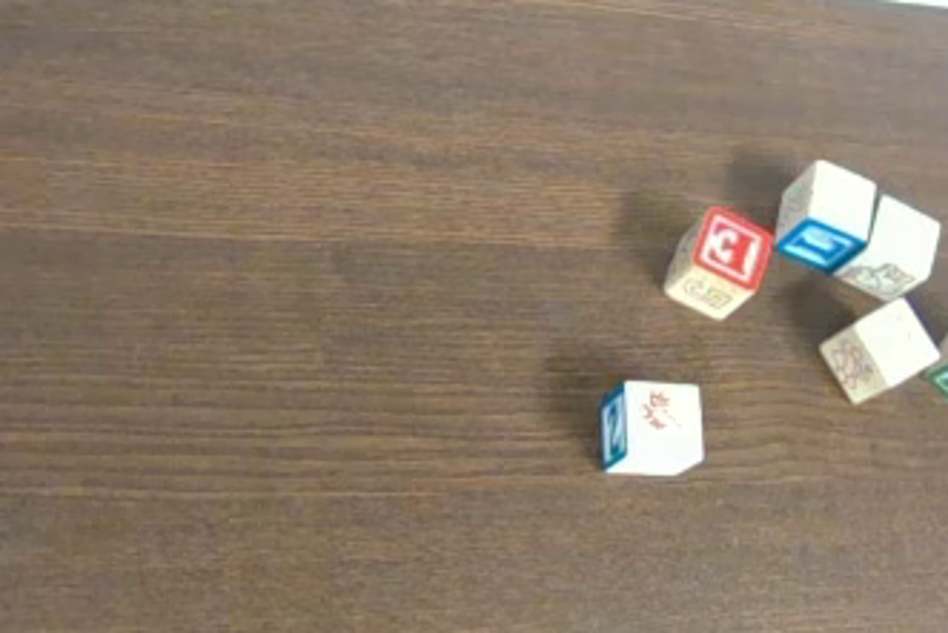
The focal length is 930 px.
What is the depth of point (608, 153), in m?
0.419
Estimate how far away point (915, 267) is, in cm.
40.5
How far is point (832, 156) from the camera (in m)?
0.450
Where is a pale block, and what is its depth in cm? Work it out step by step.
Pixel: (889, 270)
Opposite edges: (872, 294), (916, 214)
Size in the image = √((916 - 872)² + (294 - 214)²) = 91 px
Physical size ≈ 3.9 cm
Distance = focal length · physical size / size in the image = 930 · 3.9 / 91 = 39.9 cm
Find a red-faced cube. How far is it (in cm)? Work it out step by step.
Pixel: (723, 250)
Opposite edges: (697, 310), (743, 218)
Size in the image = √((743 - 697)² + (310 - 218)²) = 103 px
Physical size ≈ 4.2 cm
Distance = focal length · physical size / size in the image = 930 · 4.2 / 103 = 37.9 cm
